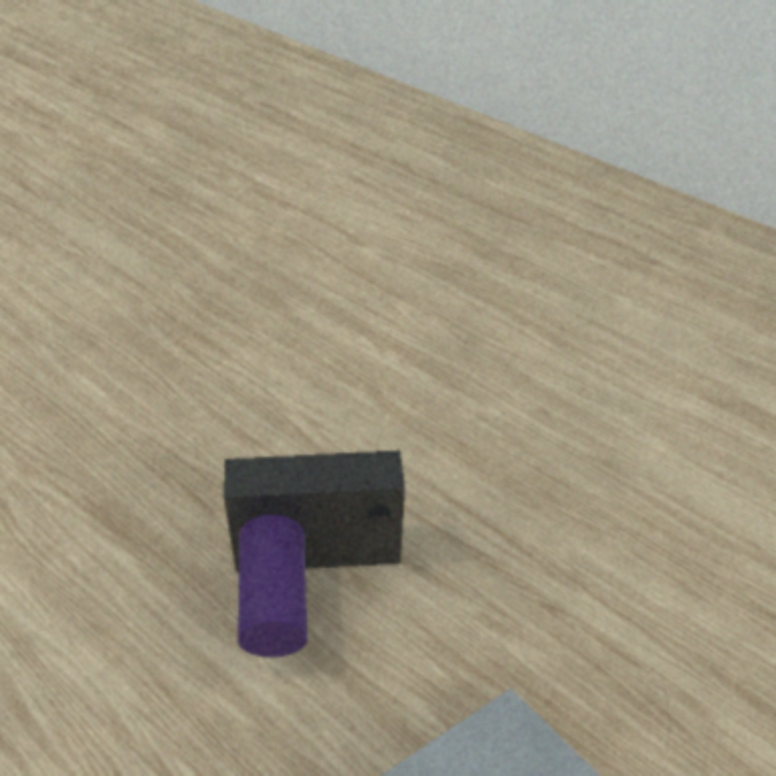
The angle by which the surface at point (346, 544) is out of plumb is 0 degrees.
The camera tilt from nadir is 45 degrees.
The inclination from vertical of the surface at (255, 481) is 90 degrees.
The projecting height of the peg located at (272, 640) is 6.8 cm.
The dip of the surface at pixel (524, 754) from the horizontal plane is 18 degrees.
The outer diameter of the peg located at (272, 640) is 3.7 cm.
